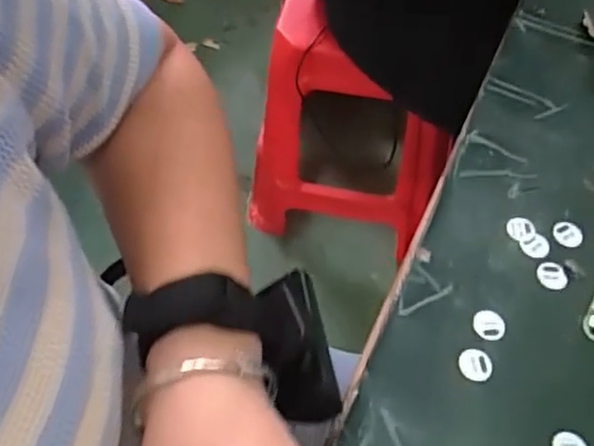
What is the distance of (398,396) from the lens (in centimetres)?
33.7

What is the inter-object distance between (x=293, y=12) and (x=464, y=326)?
27.22 inches

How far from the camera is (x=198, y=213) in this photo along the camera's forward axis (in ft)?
1.16

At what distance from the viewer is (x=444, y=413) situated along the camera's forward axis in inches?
13.19

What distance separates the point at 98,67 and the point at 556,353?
0.935 ft

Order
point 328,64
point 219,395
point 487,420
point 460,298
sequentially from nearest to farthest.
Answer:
1. point 219,395
2. point 487,420
3. point 460,298
4. point 328,64

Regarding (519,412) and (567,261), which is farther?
(567,261)

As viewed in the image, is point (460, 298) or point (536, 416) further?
point (460, 298)

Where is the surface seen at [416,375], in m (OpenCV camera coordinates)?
(0.064, 0.080, 0.343)

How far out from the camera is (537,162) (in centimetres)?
42.1

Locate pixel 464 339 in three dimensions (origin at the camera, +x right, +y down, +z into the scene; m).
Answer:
(0.094, 0.063, 0.354)

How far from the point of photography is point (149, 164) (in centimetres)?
33.7

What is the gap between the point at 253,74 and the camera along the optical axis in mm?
1503

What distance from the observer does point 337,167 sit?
130.0cm

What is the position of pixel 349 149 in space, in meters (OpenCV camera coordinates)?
(0.108, -0.157, 1.263)

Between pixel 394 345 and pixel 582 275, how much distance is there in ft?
0.42

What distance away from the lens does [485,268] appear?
1.238 ft

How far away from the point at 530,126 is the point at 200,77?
0.794ft

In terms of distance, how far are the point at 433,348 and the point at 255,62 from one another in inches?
49.46

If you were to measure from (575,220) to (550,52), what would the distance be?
0.538 feet

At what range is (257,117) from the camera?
4.981 ft

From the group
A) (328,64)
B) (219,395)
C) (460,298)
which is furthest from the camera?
(328,64)
